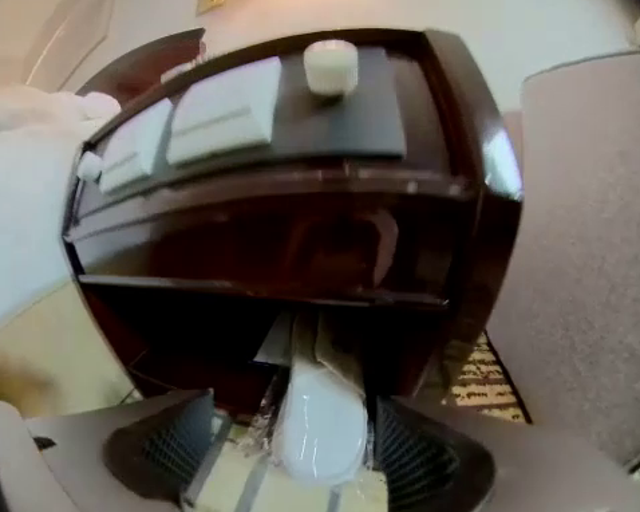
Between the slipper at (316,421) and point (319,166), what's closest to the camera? The nearer one is point (319,166).
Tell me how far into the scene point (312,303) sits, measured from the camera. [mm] I'd estimate 136 mm.
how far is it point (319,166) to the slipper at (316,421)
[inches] About 8.8 in, straight-line.
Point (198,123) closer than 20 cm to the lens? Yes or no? yes
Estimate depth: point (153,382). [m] I'd estimate 0.227 m.
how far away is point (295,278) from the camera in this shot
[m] Estimated at 0.133 m.
